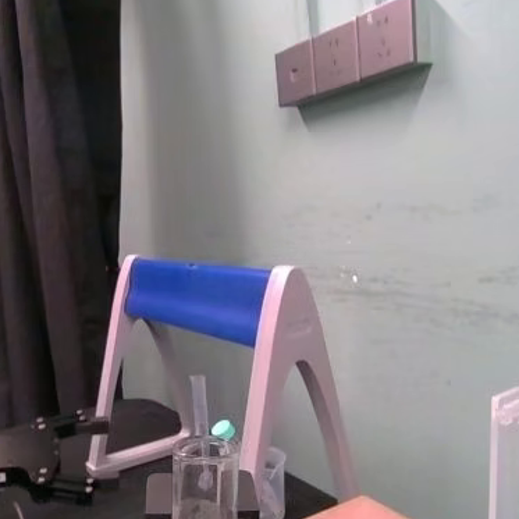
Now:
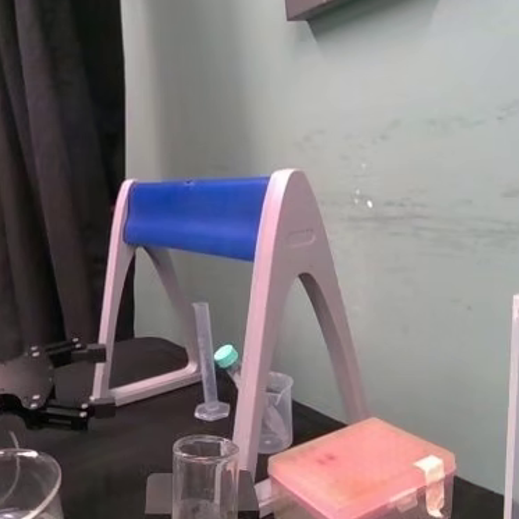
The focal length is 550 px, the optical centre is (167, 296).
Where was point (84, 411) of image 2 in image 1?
[89, 485]
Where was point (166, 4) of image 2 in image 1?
[164, 79]
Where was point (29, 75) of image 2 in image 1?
[34, 143]
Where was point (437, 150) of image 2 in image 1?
[418, 234]
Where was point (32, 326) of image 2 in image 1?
[22, 382]
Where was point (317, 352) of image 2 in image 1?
[304, 417]
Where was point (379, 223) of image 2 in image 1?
[363, 297]
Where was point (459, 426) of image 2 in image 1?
[441, 496]
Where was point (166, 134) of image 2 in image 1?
[159, 197]
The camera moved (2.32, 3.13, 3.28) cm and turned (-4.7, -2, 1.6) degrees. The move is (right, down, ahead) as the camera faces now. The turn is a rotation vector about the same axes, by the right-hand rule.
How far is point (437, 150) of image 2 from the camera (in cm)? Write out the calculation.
In image 1: (418, 234)
Lens distortion: small
With the camera's turn undone = (418, 234) rotated by (4.7, 2, -1.6) degrees = (443, 179)
Shift in y = 179 - 150 = 29 px
Pixels from centre = 179 - 296 = -117 px
Depth = (focal length · move down - pixels from centre · move ahead) / shift = (550 · 3.13 - (-117) · 3.28) / 29 = (1721.5 - (-383.76)) / 29 = 2105.26 / 29 = 72.6 cm
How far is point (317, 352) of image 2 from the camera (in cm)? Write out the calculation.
In image 1: (304, 417)
Lens distortion: small
With the camera's turn undone = (304, 417) rotated by (4.7, 2, -1.6) degrees = (325, 367)
Shift in y = 367 - 352 = 15 px
Pixels from centre = 367 - 296 = 71 px
Depth = (focal length · move down - pixels from centre · move ahead) / shift = (550 · 3.13 - 71 · 3.28) / 15 = (1721.5 - 232.88) / 15 = 1488.62 / 15 = 99.2 cm
